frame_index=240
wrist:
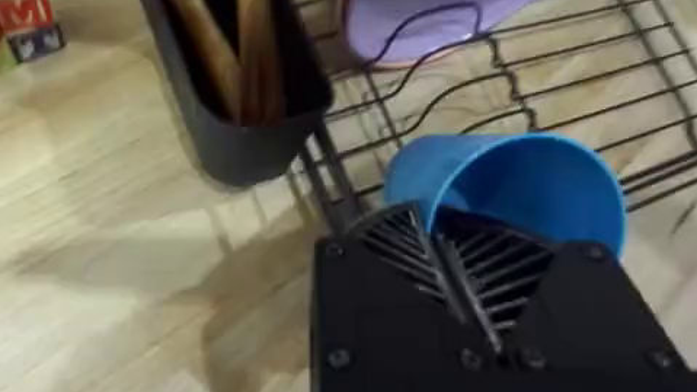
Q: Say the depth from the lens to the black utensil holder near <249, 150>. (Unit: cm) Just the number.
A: 22.6
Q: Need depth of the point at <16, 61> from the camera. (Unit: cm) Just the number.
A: 29.2
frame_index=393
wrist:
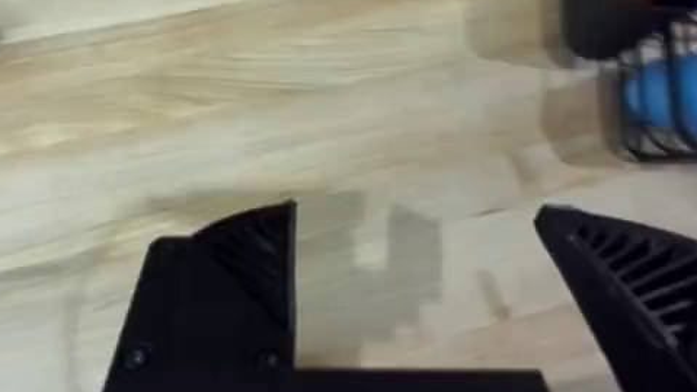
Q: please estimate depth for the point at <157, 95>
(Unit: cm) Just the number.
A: 43.3
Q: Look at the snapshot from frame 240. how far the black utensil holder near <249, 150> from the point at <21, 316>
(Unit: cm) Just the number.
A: 15.4
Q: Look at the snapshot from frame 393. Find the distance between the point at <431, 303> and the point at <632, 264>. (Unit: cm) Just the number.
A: 29.5
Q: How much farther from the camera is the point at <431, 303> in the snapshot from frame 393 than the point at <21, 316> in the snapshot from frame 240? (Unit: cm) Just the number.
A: 19.4
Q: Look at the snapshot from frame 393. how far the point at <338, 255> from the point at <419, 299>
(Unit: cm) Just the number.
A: 7.7
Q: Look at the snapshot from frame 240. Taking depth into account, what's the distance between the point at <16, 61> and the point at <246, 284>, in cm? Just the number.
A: 18.7
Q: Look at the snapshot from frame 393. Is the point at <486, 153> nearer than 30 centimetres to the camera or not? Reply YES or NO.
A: NO
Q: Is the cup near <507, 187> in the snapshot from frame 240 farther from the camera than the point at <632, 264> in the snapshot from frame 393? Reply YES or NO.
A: YES
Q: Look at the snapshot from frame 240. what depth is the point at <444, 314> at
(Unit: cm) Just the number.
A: 13.9
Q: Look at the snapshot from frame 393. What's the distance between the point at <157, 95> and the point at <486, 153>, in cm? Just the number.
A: 29.0
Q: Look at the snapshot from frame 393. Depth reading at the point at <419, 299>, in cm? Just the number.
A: 45.2
